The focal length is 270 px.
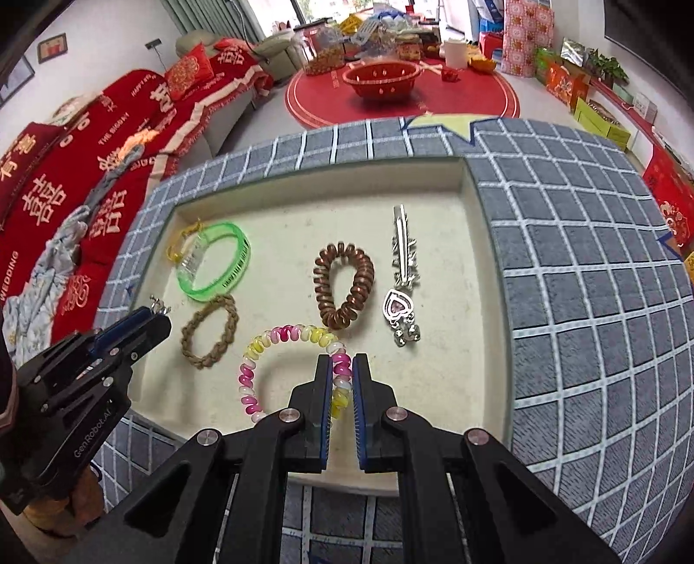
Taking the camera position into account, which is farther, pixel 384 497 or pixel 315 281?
pixel 315 281

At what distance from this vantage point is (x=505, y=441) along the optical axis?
91 millimetres

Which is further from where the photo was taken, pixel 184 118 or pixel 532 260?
pixel 184 118

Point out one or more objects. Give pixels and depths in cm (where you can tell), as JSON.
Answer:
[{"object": "pink-yellow-white spiral bracelet", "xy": [278, 343]}, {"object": "brown spiral hair tie", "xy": [345, 289]}, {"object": "braided tan band", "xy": [211, 332]}, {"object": "silver hair clip", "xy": [404, 278], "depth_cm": 16.5}]

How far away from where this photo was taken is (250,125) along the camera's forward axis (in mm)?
1551

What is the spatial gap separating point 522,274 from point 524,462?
0.404 ft

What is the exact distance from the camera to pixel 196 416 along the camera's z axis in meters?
0.17

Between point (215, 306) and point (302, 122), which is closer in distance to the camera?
point (215, 306)

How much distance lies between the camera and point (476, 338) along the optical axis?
0.14 meters

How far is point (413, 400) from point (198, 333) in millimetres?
169

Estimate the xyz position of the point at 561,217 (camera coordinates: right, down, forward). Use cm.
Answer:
(18.5, -6.6, 15.8)

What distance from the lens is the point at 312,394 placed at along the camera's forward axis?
9.3 cm

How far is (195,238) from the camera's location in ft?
0.75

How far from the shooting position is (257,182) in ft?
0.70

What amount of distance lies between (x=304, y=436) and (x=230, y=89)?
1.82 metres

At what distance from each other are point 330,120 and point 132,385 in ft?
1.98

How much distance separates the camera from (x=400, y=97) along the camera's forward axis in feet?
1.51

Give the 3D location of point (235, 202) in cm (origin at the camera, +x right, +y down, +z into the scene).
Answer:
(-10.0, -8.9, 23.1)
